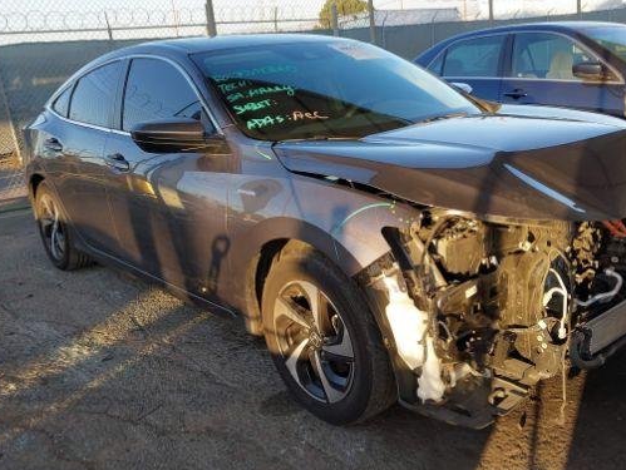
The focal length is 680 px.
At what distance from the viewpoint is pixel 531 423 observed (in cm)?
292

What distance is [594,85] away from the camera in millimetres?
6308

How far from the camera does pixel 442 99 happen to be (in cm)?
392

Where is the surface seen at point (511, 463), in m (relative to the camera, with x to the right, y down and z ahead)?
(0.79, 0.91, 2.68)

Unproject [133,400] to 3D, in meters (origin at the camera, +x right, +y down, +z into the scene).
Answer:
(-0.90, 0.83, 3.46)

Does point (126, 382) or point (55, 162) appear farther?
point (55, 162)

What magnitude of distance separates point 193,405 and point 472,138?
1843 millimetres

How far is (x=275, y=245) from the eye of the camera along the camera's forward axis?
3129 mm

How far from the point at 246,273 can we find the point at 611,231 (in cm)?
173

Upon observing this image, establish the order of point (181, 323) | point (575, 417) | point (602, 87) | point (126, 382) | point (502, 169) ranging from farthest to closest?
point (602, 87)
point (181, 323)
point (126, 382)
point (575, 417)
point (502, 169)

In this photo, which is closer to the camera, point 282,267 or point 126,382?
point 282,267

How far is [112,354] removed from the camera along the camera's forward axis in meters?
4.02

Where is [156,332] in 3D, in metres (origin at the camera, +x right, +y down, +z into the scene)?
(-0.97, 0.61, 4.27)

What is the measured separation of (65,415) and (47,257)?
10.3ft

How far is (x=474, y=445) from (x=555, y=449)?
323 mm

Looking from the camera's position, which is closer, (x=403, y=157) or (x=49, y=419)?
(x=403, y=157)

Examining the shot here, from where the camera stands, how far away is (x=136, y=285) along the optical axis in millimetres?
5186

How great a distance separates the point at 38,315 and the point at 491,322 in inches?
132

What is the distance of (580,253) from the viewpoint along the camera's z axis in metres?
3.00

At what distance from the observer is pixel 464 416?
251 centimetres

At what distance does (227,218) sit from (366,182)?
0.92 m

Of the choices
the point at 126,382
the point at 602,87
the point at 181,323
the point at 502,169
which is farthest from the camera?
the point at 602,87

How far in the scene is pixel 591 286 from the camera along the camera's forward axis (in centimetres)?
303
